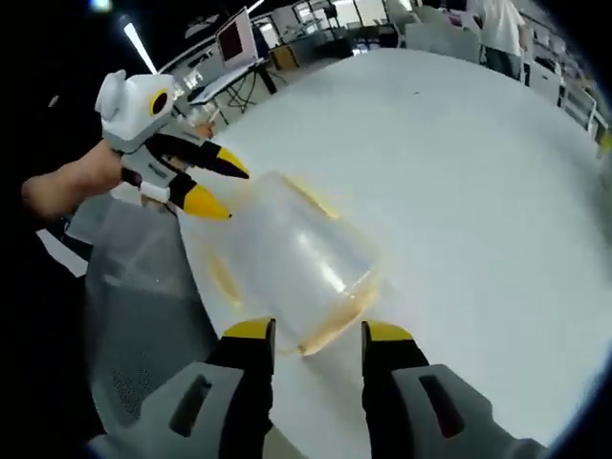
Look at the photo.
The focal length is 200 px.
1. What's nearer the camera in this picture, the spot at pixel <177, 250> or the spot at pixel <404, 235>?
the spot at pixel <404, 235>
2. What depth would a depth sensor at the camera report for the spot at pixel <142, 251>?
0.275 m
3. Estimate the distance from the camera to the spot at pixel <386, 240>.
0.210 m
